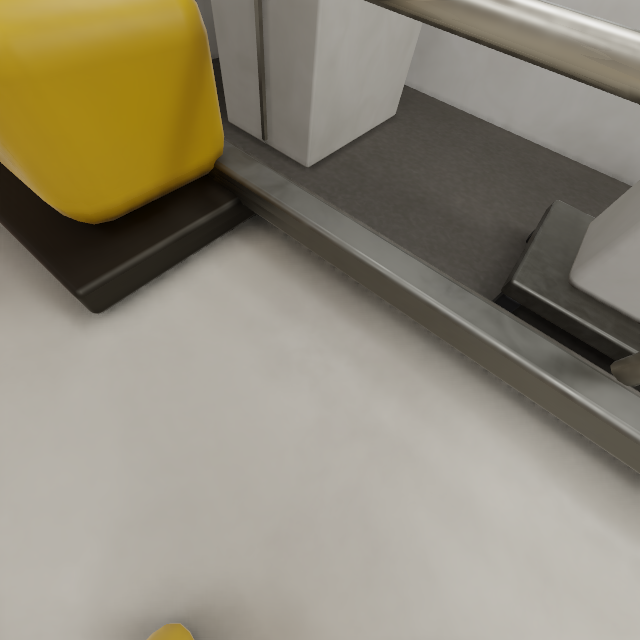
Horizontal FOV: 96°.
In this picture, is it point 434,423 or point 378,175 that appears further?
point 378,175

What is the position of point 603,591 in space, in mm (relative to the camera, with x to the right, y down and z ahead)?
(285, 273, 289)

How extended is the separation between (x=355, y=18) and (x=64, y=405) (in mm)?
2282

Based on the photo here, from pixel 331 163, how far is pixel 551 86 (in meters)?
2.067

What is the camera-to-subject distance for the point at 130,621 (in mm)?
242

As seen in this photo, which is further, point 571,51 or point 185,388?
point 185,388

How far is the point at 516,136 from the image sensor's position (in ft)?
9.113

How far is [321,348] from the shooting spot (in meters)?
0.392

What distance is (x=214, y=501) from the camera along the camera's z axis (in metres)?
0.291

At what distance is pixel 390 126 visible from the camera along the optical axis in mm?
2599

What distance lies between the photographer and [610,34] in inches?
7.18

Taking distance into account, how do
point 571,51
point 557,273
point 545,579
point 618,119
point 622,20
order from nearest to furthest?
point 571,51, point 545,579, point 557,273, point 622,20, point 618,119

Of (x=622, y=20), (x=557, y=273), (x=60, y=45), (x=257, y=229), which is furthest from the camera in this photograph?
(x=622, y=20)

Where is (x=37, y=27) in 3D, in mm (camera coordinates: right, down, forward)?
(-233, -241, 237)

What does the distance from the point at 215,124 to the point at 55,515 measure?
0.490 m

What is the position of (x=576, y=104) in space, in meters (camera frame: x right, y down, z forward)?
(2.170, -1.823, 2.430)

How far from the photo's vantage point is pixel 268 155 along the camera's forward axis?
2.158 metres

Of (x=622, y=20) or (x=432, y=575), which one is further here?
(x=622, y=20)

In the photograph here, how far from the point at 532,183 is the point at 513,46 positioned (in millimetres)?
2853

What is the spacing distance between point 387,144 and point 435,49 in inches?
50.94

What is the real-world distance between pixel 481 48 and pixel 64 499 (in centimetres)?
386.1

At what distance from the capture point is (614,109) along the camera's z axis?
91.32 inches

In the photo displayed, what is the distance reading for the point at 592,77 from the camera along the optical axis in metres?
0.196
